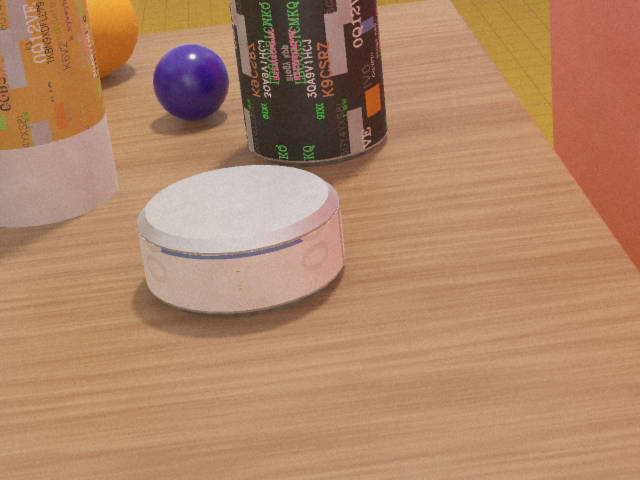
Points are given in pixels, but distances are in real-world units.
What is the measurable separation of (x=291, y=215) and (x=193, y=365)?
0.075 metres

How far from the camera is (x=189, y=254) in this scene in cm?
53.5

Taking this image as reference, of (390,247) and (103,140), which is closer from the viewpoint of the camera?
(390,247)

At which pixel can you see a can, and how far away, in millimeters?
(241,240), 532 millimeters

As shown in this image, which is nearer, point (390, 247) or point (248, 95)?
point (390, 247)

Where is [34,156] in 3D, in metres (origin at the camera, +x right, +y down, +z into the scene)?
(-0.135, -0.039, 0.641)

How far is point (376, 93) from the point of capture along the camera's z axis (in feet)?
2.260

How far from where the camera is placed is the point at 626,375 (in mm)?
478

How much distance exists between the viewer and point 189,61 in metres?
0.746

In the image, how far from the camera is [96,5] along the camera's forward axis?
2.714 feet

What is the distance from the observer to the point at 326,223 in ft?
1.803

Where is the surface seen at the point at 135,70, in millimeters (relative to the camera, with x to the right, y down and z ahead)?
(-118, -109, 871)

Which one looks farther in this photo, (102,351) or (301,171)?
(301,171)

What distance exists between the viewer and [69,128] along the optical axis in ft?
2.114

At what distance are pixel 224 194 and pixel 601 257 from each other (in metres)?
0.160

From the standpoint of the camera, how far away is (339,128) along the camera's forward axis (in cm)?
67.8

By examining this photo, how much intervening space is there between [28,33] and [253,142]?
0.134 m

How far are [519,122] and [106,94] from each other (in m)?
0.264
